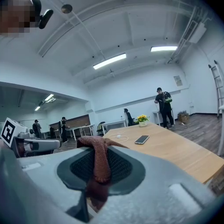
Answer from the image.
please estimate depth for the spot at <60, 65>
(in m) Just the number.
1.83
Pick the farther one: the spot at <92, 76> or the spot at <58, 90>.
spot at <92, 76>
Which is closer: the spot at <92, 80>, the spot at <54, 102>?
spot at <92, 80>
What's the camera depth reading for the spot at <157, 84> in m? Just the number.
2.90
